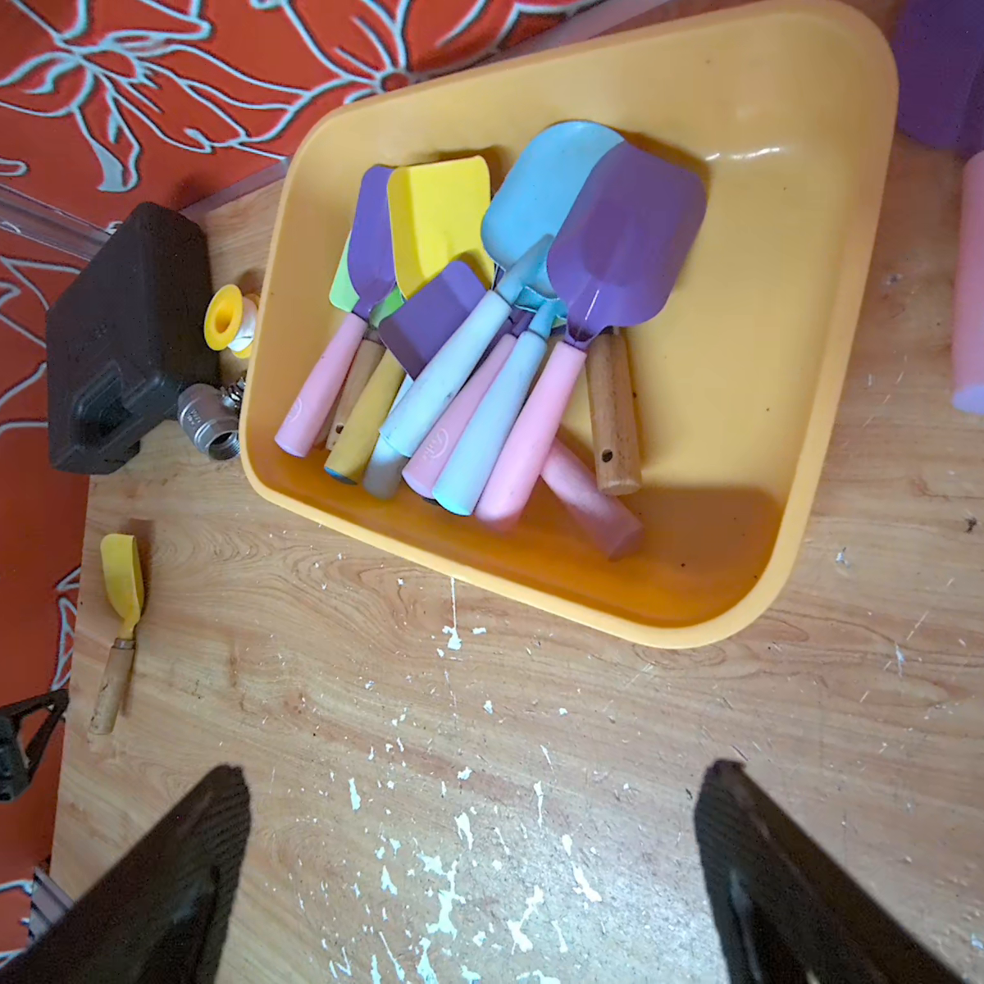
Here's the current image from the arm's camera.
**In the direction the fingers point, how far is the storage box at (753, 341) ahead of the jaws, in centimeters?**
21.6 cm

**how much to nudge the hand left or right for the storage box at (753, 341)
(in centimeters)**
13.8 cm to the right

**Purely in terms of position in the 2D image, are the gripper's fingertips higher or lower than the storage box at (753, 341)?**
lower

